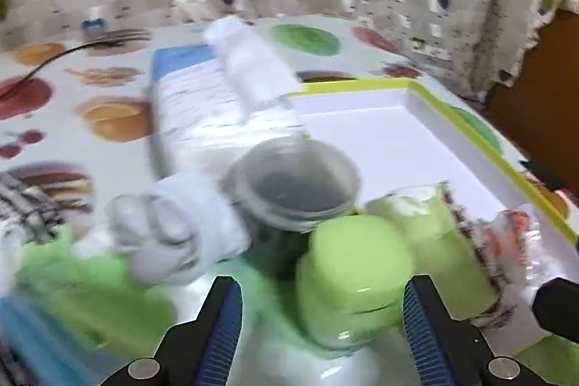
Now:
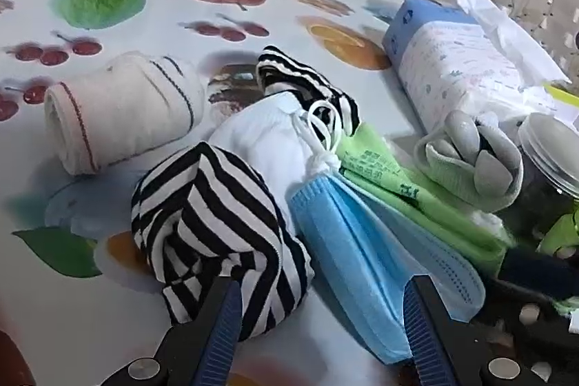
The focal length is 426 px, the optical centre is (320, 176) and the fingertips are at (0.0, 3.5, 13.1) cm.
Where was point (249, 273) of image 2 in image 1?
out of view
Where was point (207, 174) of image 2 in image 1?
out of view
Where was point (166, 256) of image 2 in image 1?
out of view
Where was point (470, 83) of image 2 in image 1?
[178, 140]
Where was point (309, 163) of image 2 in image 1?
[7, 281]
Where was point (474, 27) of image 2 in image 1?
[208, 63]
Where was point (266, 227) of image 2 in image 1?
out of view
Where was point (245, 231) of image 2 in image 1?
out of view
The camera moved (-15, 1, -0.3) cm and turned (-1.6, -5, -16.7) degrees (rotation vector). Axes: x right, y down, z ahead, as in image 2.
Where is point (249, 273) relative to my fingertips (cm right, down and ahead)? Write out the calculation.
Same point in image 1: out of view, so can't triangulate
Depth by eye: about 14.5 cm
Right of the camera = (x - centre x) * depth / focal length = (249 - 320) * 14.5 / 426 = -2.4 cm
Down from the camera = (y - centre y) * depth / focal length = (273 - 176) * 14.5 / 426 = 3.3 cm
Offset = (right, down, depth) - fingertips = (-2.4, 3.3, 14.5) - (0.0, 3.5, 13.1) = (-2.4, -0.2, 1.4) cm
Between the fingers? maybe
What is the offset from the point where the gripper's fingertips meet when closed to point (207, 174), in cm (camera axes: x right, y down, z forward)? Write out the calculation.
Same point in image 1: out of view, so can't triangulate
Depth by eye: about 15.4 cm
Right of the camera = (x - centre x) * depth / focal length = (207 - 320) * 15.4 / 426 = -4.1 cm
Down from the camera = (y - centre y) * depth / focal length = (174 - 176) * 15.4 / 426 = -0.1 cm
Offset = (right, down, depth) - fingertips = (-4.1, -0.1, 15.4) - (0.0, 3.5, 13.1) = (-4.1, -3.6, 2.3) cm
Between the fingers? no
